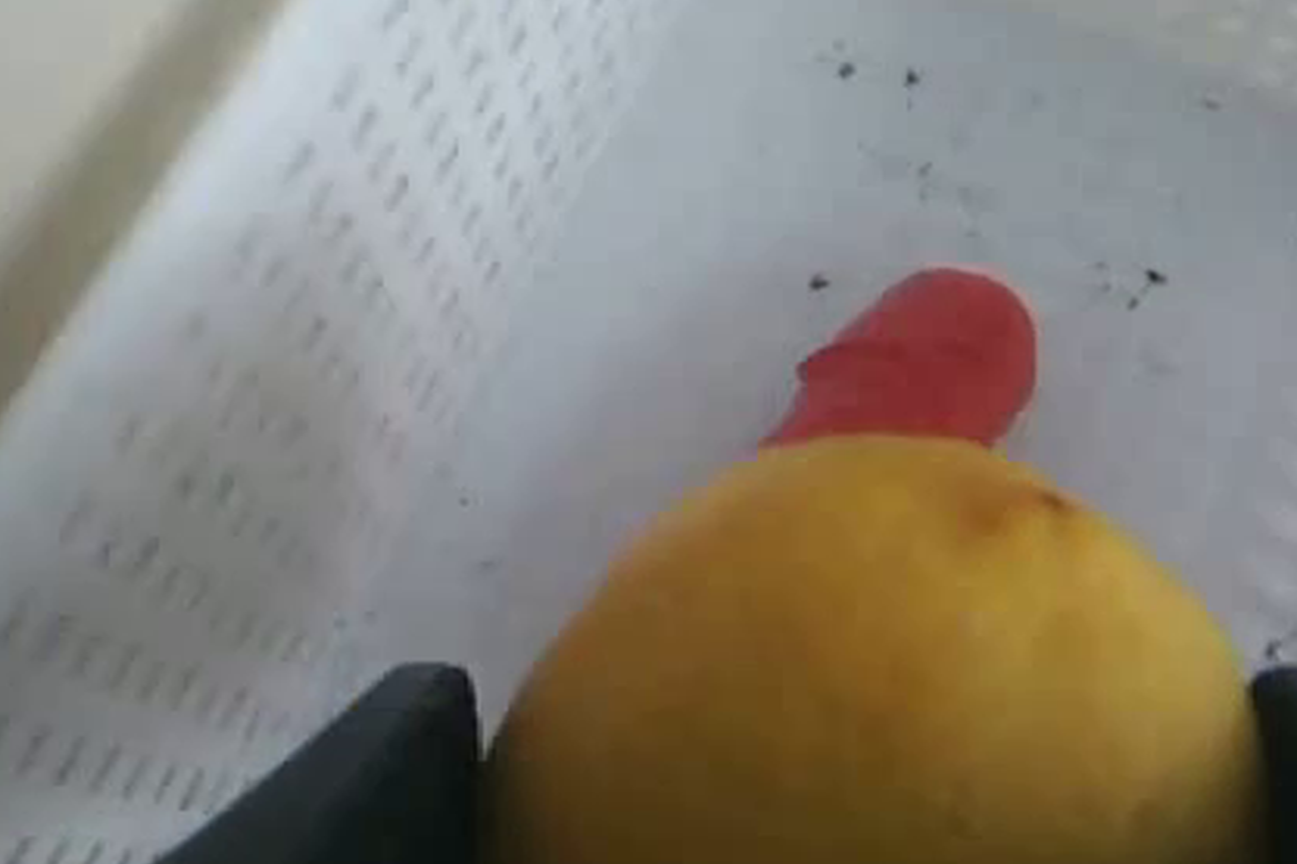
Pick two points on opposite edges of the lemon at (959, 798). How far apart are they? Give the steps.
Real size ~ 5.3 cm
Endpoints: (487, 798), (1261, 798)
Apparent size = 1261 - 487 = 774 px
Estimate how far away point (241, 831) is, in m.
0.090
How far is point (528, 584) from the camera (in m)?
0.212
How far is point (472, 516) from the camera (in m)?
0.215
